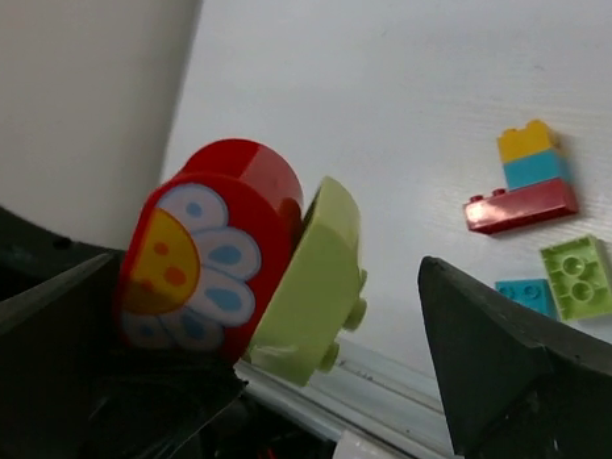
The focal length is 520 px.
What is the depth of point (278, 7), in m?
0.56
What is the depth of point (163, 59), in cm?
69.0
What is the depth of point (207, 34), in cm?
64.1
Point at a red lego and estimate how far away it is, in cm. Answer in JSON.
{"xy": [542, 201], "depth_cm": 32.2}
